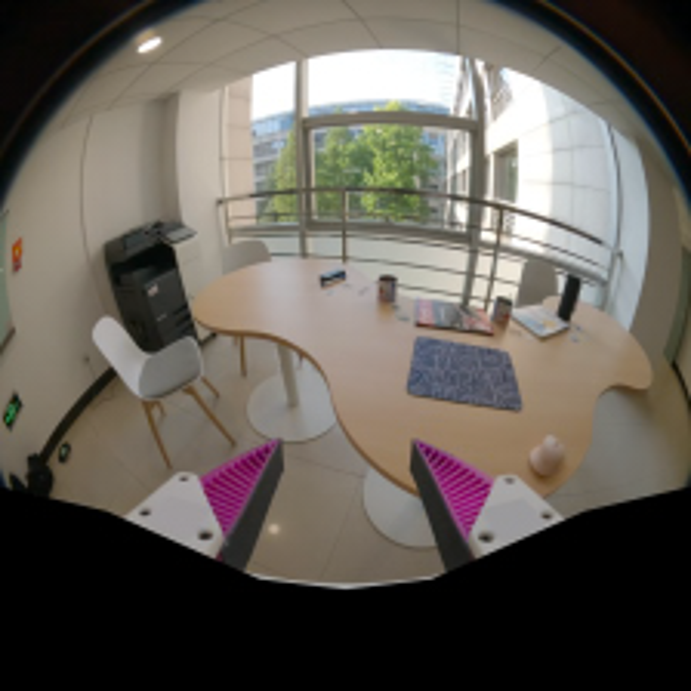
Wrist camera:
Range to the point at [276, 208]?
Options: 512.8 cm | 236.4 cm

236.4 cm

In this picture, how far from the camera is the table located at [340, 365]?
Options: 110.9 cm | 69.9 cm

69.9 cm

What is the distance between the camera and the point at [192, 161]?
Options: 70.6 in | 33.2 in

70.6 in

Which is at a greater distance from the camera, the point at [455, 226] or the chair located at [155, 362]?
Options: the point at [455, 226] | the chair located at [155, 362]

the point at [455, 226]

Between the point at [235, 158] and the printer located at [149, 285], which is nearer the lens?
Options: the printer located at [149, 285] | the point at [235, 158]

the printer located at [149, 285]

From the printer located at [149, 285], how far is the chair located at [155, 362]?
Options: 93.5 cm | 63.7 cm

63.7 cm

